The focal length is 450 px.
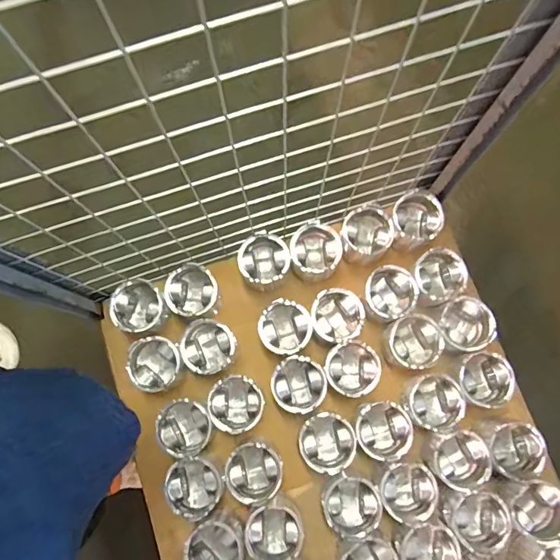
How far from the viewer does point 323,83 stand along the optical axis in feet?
1.412

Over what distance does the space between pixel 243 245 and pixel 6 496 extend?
513 millimetres

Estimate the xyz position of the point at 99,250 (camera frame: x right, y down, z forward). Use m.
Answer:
(-0.262, -0.043, 0.646)

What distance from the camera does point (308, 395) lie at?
785mm

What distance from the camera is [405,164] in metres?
0.700

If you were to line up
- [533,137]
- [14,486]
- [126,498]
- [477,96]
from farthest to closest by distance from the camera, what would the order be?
1. [533,137]
2. [126,498]
3. [477,96]
4. [14,486]

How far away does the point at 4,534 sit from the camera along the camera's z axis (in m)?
0.377

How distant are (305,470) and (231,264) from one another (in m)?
0.404

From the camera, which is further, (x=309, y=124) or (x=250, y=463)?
(x=250, y=463)

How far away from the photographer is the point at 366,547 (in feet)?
2.431

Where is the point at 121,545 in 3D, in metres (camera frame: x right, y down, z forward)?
(-0.390, 0.654, 1.099)

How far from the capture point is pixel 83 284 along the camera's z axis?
764mm

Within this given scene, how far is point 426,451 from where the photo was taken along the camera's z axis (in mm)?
773

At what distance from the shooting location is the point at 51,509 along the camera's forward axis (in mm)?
408

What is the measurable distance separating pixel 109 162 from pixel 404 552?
70.5cm

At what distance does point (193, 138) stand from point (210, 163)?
6.8 cm

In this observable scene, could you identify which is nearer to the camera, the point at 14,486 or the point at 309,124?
the point at 14,486

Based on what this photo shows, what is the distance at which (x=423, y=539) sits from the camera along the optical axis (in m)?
0.734

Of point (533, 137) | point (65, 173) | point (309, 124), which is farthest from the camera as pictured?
point (533, 137)

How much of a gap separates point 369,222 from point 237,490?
523 millimetres

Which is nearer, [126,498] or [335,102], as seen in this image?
[335,102]

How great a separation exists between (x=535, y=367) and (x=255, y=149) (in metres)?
0.854

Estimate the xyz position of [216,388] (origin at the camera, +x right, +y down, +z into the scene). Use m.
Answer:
(-0.106, 0.182, 0.746)
